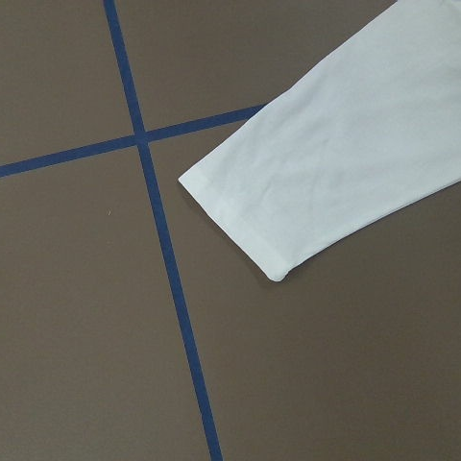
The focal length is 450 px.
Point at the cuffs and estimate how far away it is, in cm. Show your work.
Pixel: (240, 226)
Endpoints: (187, 171), (285, 276)
Apparent size = sqrt((285 - 187)^2 + (276 - 171)^2) = 144 px
Actual size ≈ 12.7 cm
Distance = focal length * actual size / apparent size = 450 * 12.7 / 144 = 39.7 cm
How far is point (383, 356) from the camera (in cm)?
39.5
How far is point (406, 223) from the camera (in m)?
0.400
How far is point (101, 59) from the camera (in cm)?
40.2
